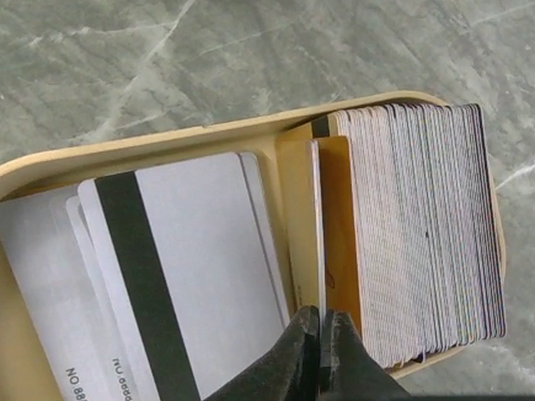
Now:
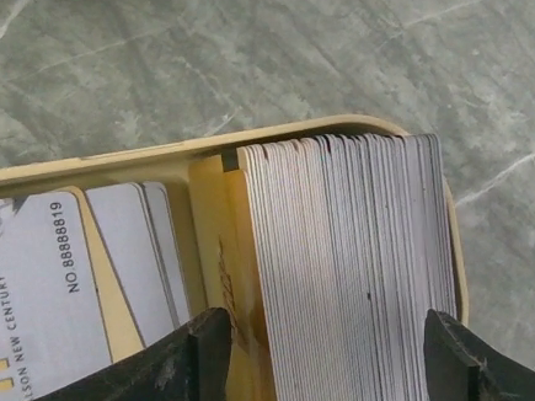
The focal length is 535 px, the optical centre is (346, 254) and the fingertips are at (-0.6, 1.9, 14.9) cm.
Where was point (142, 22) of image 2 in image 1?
[273, 19]
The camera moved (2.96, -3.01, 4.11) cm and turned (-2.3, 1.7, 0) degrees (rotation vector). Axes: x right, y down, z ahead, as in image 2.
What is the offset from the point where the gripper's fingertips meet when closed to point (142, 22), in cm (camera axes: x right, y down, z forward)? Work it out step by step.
Same point in image 1: (273, 19)
Lens distortion: small
With the camera's turn undone = (273, 19) rotated by (2.3, -1.7, 0) degrees = (255, -8)
Parallax in x = 255 - 142 = 113 px
Pixels from centre = 255 - 346 = -91 px
Depth = (focal length × move right - pixels from centre × move ahead) / parallax = (535 × 2.96 - (-91) × 4.11) / 113 = (1583.6 - (-374.01)) / 113 = 1957.61 / 113 = 17.3 cm
Right of the camera = (x - centre x) × depth / focal length = (142 - 346) × 17.3 / 535 = -6.6 cm
Down from the camera = (y - centre y) × depth / focal length = (22 - 254) × 17.3 / 535 = -7.5 cm
Offset = (right, down, depth) - fingertips = (-6.6, -7.5, 17.3) - (-0.6, 1.9, 14.9) = (-6.0, -9.4, 2.4) cm
Would closing now pinch that exact spot? no
